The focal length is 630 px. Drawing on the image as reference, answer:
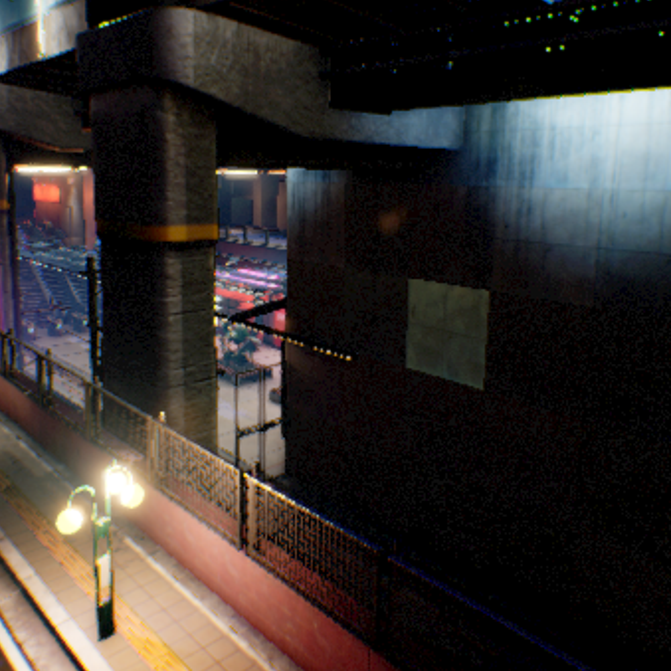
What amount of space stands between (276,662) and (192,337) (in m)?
7.14

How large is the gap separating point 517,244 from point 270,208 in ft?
209

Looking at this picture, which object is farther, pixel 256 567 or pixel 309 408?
pixel 309 408

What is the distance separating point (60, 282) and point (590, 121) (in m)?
50.8

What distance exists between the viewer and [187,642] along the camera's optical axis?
882 centimetres

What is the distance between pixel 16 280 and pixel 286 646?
21.2 metres

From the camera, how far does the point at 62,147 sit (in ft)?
77.3

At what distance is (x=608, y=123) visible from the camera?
49.7ft

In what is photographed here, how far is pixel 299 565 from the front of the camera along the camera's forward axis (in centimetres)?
879

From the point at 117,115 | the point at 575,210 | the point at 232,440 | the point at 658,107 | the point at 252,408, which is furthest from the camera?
the point at 252,408

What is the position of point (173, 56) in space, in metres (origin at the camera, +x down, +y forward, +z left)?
(-5.34, 11.58, 3.08)

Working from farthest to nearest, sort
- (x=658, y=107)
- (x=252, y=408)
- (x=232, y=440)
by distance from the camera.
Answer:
1. (x=252, y=408)
2. (x=232, y=440)
3. (x=658, y=107)

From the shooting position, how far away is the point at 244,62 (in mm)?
12559

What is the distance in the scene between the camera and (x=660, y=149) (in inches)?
569

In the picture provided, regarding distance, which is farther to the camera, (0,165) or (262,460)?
(262,460)

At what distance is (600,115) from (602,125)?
0.25 m

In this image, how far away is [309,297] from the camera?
24137mm

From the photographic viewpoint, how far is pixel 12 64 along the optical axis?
19.2 meters

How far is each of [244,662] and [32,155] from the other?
22121mm

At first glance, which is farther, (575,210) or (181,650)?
(575,210)

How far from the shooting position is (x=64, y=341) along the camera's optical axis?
46402mm

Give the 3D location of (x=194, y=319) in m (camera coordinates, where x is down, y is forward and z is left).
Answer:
(-0.41, 13.76, 3.06)

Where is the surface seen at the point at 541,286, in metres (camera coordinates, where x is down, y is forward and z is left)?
(-1.43, 17.21, -5.59)
